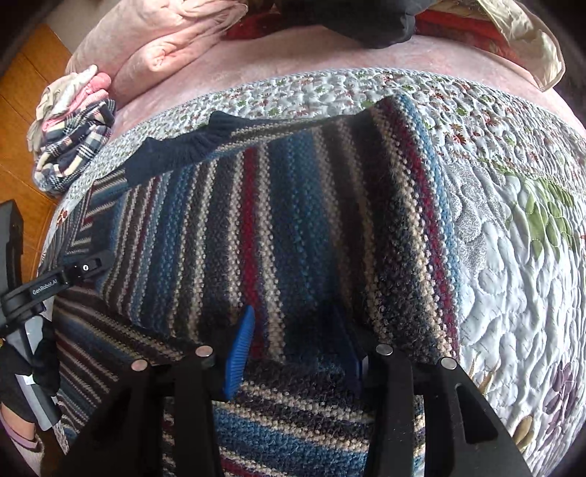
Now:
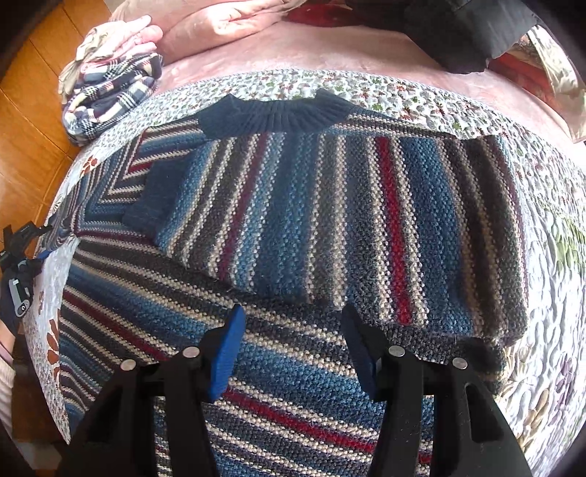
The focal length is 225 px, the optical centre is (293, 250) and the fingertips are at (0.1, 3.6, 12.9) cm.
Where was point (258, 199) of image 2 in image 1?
[147, 243]
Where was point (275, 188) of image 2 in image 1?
[158, 229]
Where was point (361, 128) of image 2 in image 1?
[240, 144]
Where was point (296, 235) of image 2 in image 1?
[168, 273]
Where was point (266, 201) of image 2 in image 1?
[152, 244]
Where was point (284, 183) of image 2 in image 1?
[163, 224]
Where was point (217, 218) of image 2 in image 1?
[126, 264]
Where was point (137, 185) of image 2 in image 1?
[88, 237]
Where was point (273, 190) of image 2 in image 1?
[156, 232]
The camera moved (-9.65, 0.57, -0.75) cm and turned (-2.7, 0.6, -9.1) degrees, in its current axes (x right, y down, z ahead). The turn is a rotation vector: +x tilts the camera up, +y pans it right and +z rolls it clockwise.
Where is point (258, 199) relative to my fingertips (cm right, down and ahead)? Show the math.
Match in image 1: (147, 243)
Lens distortion: too large to triangulate
Estimated depth ≈ 16.9 cm
Right of the camera = (x − centre x) × depth / focal length = (258 − 293) × 16.9 / 225 = -2.6 cm
Down from the camera = (y − centre y) × depth / focal length = (199 − 250) × 16.9 / 225 = -3.8 cm
From the fingertips = (right, down, depth) − fingertips = (-2.6, -3.8, 16.9) − (0.1, 3.6, 12.9) = (-2.7, -7.4, 4.0) cm
Would closing now pinch that exact spot? no
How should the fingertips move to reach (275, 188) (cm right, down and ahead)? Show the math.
Match in image 1: (158, 229)
Lens distortion: too large to triangulate
Estimated depth ≈ 16.9 cm
Right of the camera ≈ -1.4 cm
Down from the camera ≈ -4.8 cm
From the fingertips = (right, down, depth) − fingertips = (-1.4, -4.8, 16.9) − (0.1, 3.6, 12.9) = (-1.5, -8.4, 4.0) cm
Would closing now pinch that exact spot? no
